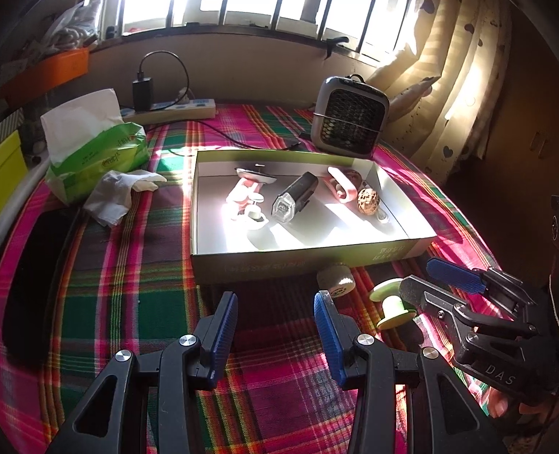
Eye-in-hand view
Q1. Tell me the distance from the camera to the spot at pixel (439, 152). I need it in cm.
A1. approx. 74.0 cm

Q2. Tell me the distance from the camera to the spot at pixel (382, 391). I need it in cm.
A2. approx. 4.8 cm

Q3. Tell me the distance from the camera to the spot at pixel (223, 191). I need it in cm.
A3. approx. 23.5 cm

Q4. Tell me the distance from the camera to the spot at pixel (219, 247). I need it in cm.
A4. approx. 18.2 cm

Q5. Tell me the distance from the camera to the spot at pixel (328, 233). I need it in cm.
A5. approx. 22.1 cm

Q6. Tell me the distance from the camera to the spot at pixel (450, 270). I need it in cm.
A6. approx. 14.6 cm

Q7. For this image, determine the depth of the spot at pixel (173, 255). I need it in cm.
A7. approx. 17.0 cm

